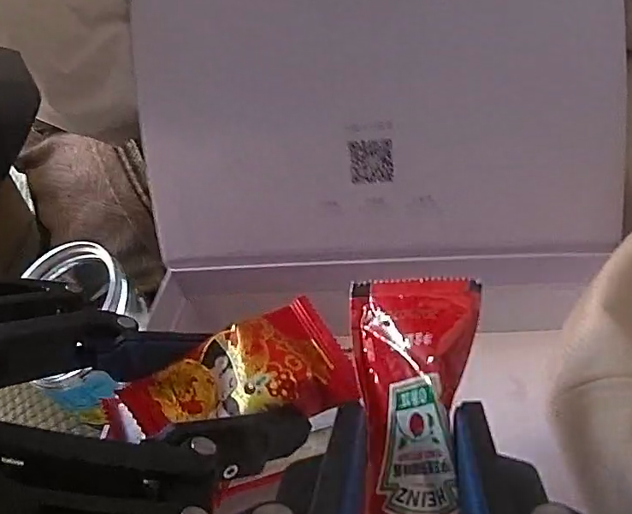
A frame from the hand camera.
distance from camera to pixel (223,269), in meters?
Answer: 0.257 meters
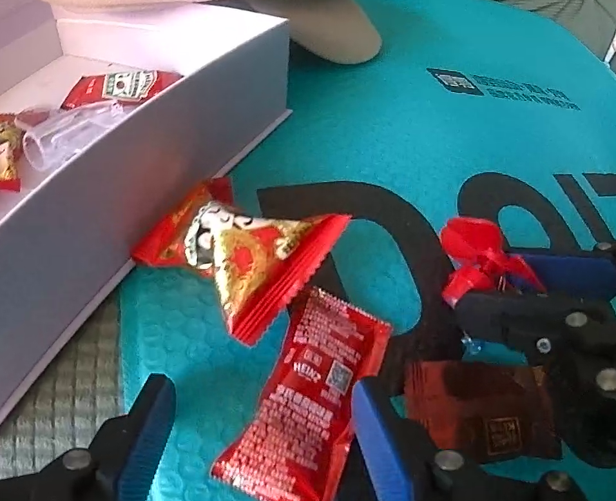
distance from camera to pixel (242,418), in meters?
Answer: 0.118 meters
